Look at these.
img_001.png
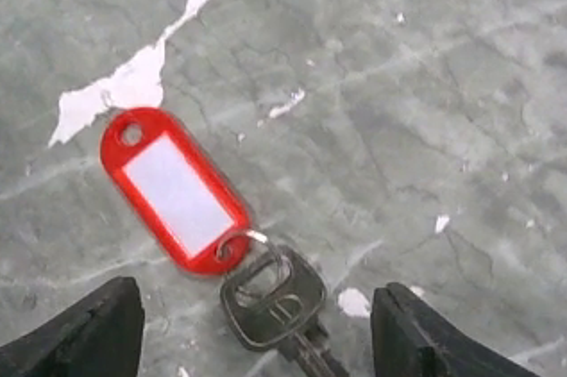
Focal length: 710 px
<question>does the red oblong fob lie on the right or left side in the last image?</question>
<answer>Left</answer>
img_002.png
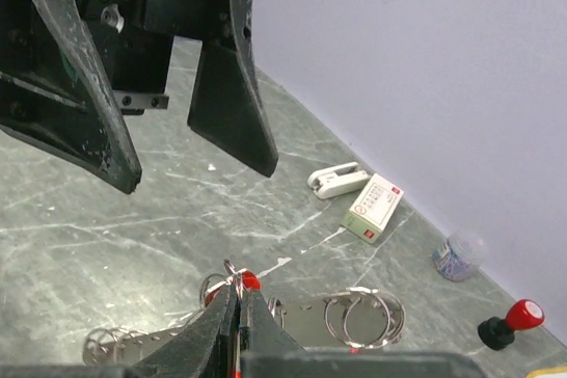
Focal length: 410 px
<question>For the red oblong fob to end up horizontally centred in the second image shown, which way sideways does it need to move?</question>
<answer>Left</answer>
